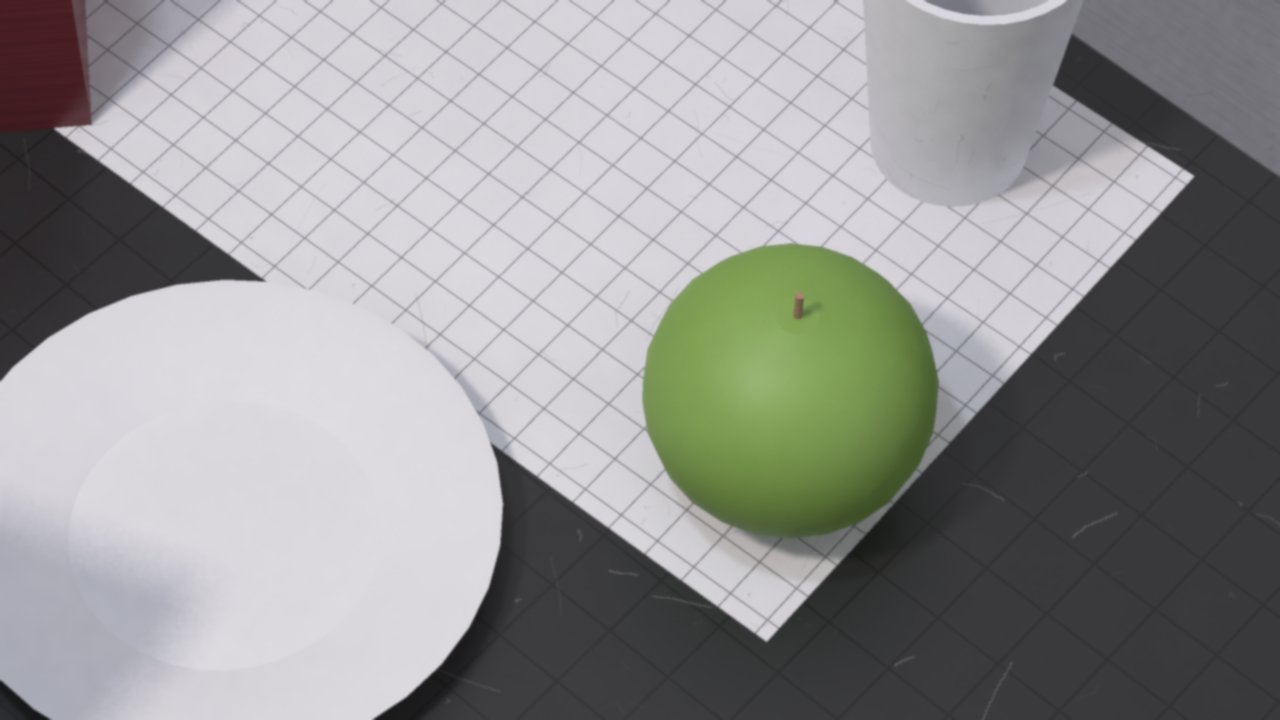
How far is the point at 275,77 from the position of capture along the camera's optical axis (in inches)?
48.08

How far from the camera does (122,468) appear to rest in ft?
3.737

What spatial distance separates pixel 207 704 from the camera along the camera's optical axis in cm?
109.1

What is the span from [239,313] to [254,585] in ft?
0.285

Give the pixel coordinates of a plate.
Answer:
(237, 510)

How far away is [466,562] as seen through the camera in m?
1.113

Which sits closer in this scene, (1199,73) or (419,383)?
(419,383)

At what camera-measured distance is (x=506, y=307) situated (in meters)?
1.177

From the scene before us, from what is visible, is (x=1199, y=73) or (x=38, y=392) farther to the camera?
(x=1199, y=73)

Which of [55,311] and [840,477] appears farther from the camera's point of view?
[55,311]

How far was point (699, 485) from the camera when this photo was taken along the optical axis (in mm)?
1098

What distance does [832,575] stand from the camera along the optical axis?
44.49 inches

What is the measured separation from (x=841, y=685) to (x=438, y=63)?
24.7cm

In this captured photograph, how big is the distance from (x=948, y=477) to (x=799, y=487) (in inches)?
3.11

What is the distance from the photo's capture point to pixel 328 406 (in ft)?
3.769

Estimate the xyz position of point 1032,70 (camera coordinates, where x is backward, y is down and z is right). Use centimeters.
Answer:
(-113.9, -8.4, 11.3)

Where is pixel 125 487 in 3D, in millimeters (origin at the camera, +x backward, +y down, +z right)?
(-1136, 37, -148)

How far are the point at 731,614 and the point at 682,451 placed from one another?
0.184ft
